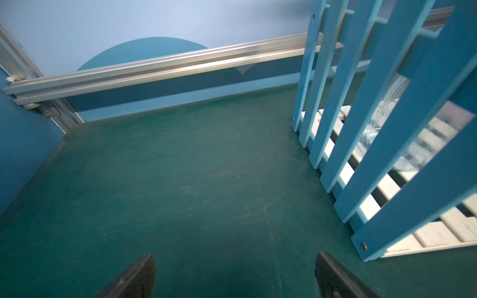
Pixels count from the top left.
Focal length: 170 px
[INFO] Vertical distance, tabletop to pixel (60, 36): 13.5 cm
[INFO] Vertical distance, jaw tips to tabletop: 7.6 cm
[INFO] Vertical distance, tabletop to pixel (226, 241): 0.0 cm
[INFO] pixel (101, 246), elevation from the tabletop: 0.0 cm
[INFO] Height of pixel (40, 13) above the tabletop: 16.4 cm
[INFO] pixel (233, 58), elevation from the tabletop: 7.3 cm
